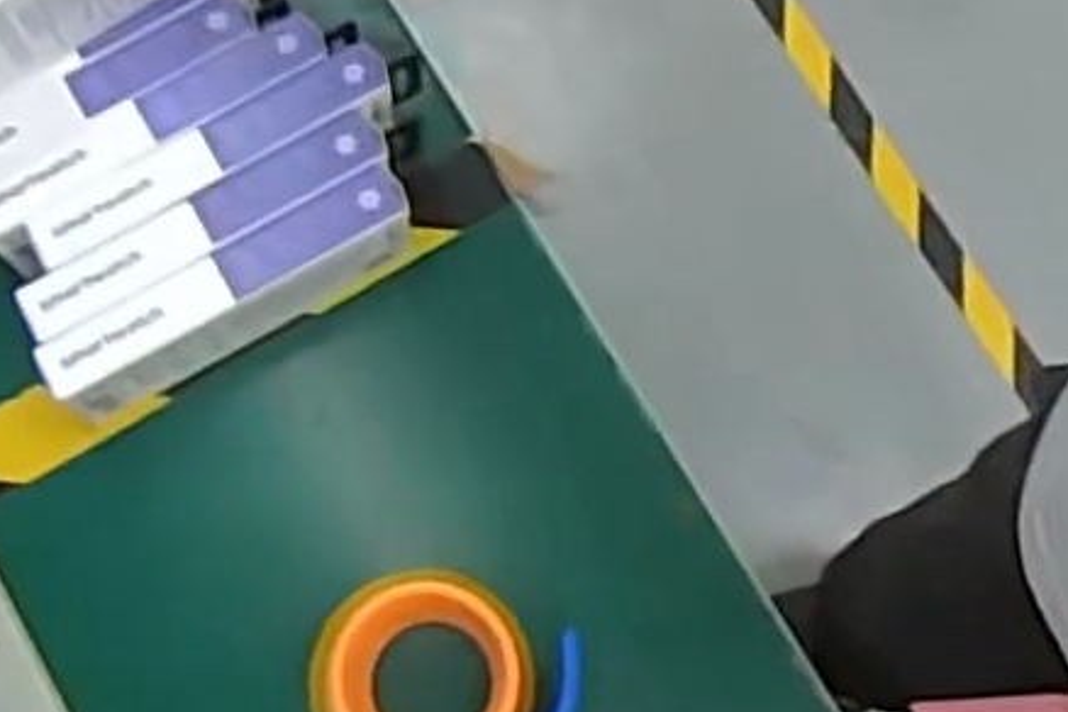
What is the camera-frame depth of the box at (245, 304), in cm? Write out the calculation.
Edge pixels: (54, 396), (405, 203)
Real size parallel to the image plane: about 18.5 cm
Apparent size = sqrt((405 - 54)^2 + (396 - 203)^2) = 401 px
Focal length: about 1520 px
Depth = focal length * real size / apparent size = 1520 * 18.5 / 401 = 70.1 cm
